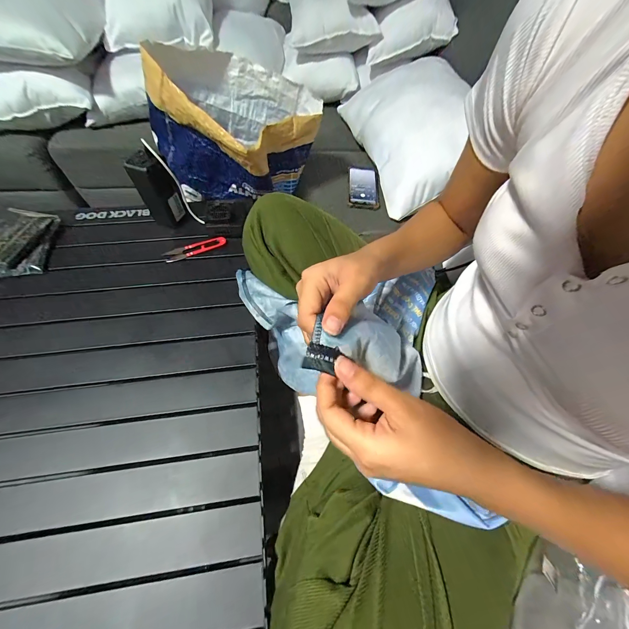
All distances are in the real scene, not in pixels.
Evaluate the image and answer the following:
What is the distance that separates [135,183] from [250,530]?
57.7cm

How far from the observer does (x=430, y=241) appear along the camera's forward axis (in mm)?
354

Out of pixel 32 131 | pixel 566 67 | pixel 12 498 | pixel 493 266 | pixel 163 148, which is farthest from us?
pixel 32 131

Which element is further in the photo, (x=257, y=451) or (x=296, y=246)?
(x=296, y=246)

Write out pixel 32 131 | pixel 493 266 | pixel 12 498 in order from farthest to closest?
pixel 32 131 > pixel 12 498 > pixel 493 266

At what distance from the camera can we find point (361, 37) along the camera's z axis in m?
0.833

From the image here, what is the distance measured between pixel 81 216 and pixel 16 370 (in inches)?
13.49

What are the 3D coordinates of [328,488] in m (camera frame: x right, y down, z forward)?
(0.016, 0.203, 0.328)

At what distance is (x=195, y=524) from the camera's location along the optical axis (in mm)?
336

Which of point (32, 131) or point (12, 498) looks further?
point (32, 131)

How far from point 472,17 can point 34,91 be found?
1277mm

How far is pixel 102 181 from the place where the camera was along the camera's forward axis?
92.6 centimetres

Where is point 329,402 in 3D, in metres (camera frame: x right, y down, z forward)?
(0.011, 0.063, 0.200)

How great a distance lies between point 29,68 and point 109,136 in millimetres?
206

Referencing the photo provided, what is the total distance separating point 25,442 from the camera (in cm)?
37.3

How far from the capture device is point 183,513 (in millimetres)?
342

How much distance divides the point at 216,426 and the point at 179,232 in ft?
1.312

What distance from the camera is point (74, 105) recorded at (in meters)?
0.765

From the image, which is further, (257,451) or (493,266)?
(257,451)

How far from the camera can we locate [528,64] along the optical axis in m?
0.187

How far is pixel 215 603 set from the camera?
30.0 centimetres

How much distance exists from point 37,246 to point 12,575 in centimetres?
49.1

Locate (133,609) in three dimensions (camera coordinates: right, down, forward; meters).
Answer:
(-0.189, 0.309, 0.294)
